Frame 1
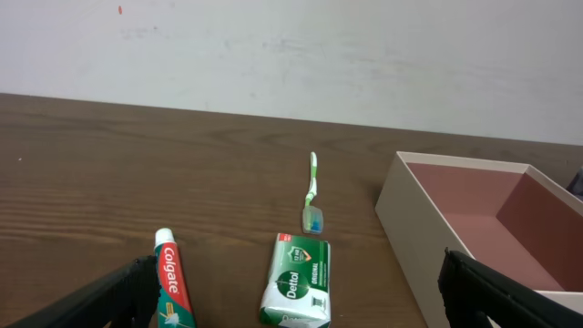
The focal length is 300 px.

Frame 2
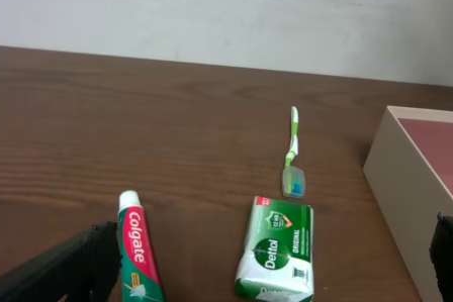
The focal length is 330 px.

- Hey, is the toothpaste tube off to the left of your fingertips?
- Yep.
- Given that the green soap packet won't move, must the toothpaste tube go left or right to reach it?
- Right.
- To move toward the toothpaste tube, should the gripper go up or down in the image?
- Down.
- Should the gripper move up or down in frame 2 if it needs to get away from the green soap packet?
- Up.
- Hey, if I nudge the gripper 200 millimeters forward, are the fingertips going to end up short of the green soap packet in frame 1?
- Nope.
